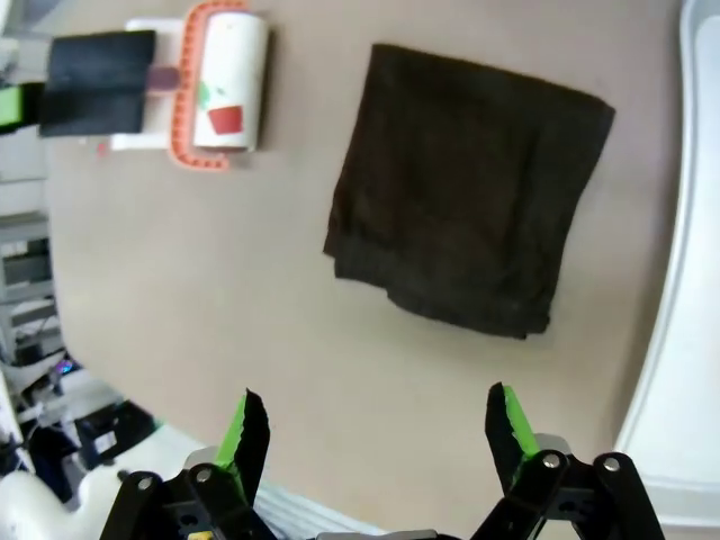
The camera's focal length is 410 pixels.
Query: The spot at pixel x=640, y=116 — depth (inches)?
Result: Approximately 7.6 in.
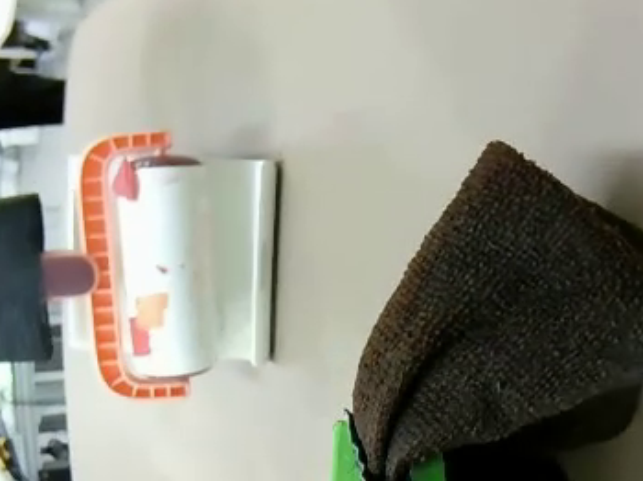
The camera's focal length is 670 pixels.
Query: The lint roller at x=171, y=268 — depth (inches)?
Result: Approximately 12.6 in.
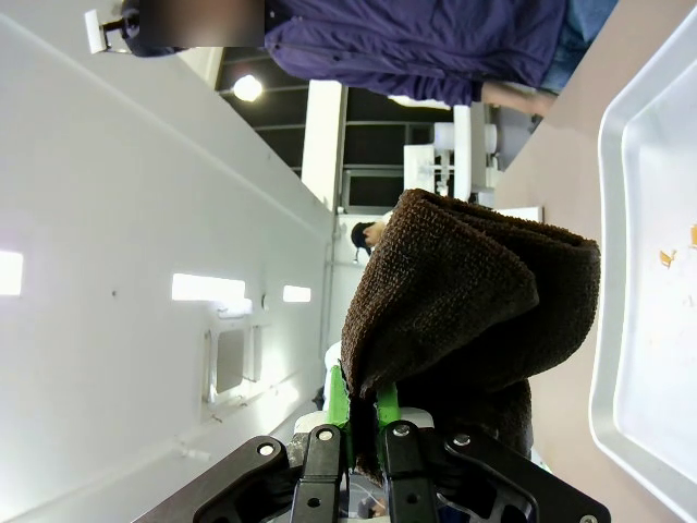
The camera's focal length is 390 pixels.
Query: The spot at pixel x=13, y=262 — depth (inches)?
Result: Approximately 47.8 in.
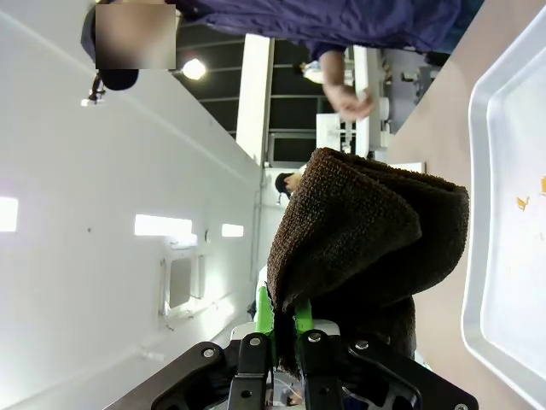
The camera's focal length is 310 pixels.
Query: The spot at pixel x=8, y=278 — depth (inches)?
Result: Approximately 46.1 in.
